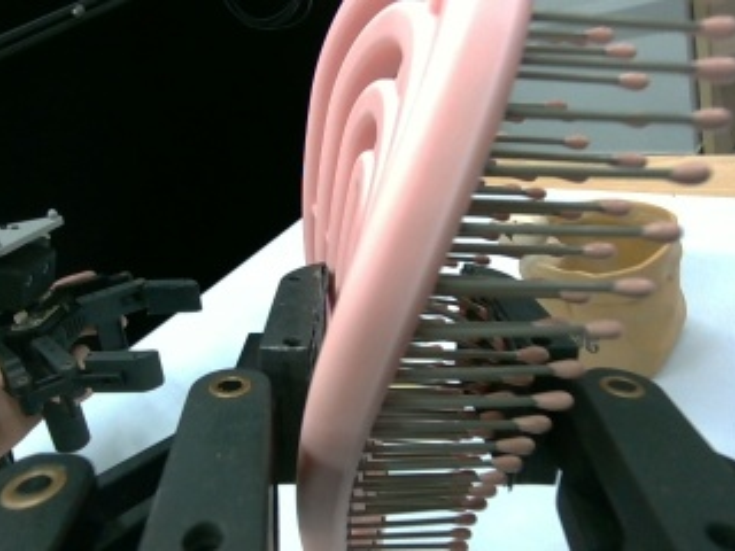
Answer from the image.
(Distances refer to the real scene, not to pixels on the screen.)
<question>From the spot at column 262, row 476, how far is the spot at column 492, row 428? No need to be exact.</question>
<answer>Roughly 4 centimetres.</answer>
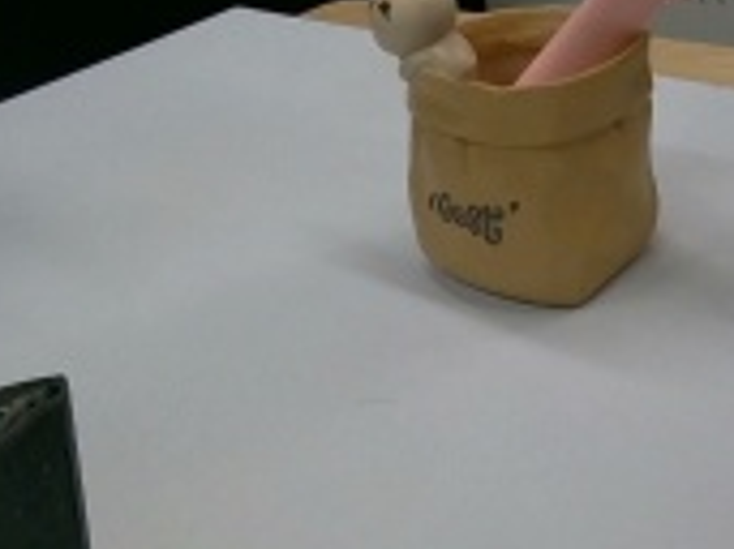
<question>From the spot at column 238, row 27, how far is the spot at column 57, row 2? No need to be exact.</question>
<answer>Roughly 85 centimetres.</answer>
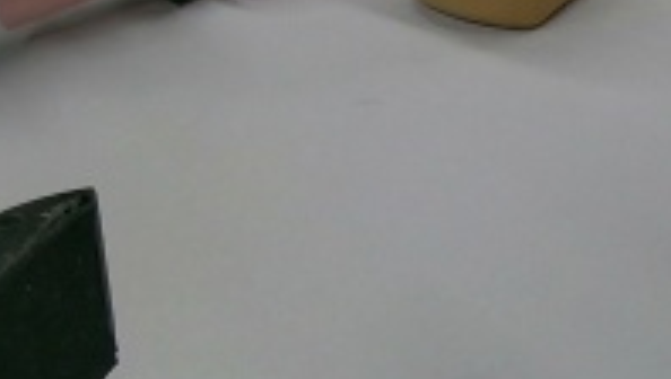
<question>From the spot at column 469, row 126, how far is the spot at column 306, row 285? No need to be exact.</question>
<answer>Roughly 8 centimetres.</answer>
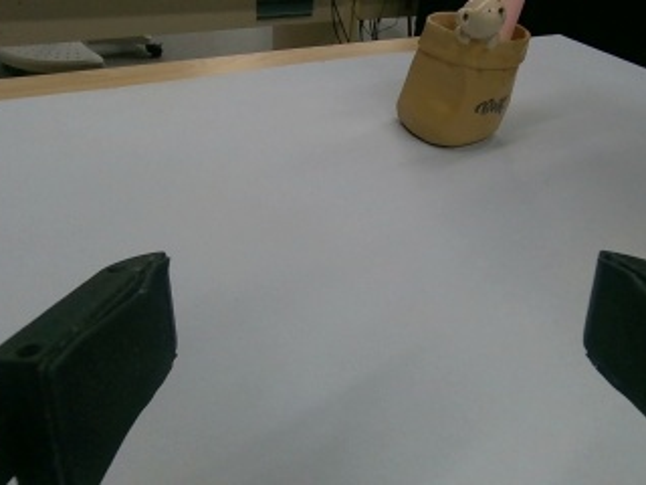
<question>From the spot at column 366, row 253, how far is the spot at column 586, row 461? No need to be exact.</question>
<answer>Roughly 13 centimetres.</answer>
